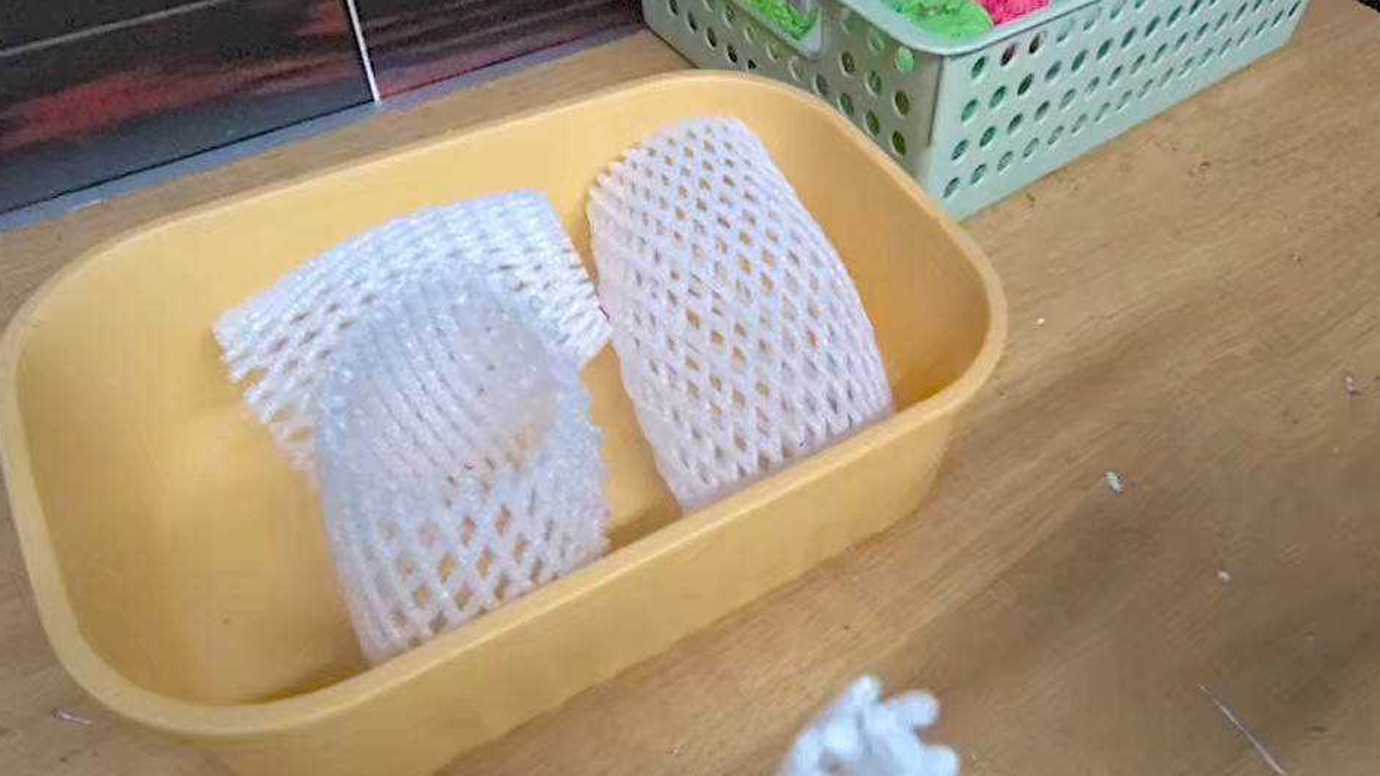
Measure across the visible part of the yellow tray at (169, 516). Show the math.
True size ~ 24.1 cm
Opposite edges: (31, 584), (995, 277)
Size in pixels = sqrt((995 - 31)**2 + (584 - 277)**2) = 1012 px
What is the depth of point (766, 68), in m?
0.404
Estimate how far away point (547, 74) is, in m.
0.440
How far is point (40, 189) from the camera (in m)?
0.384
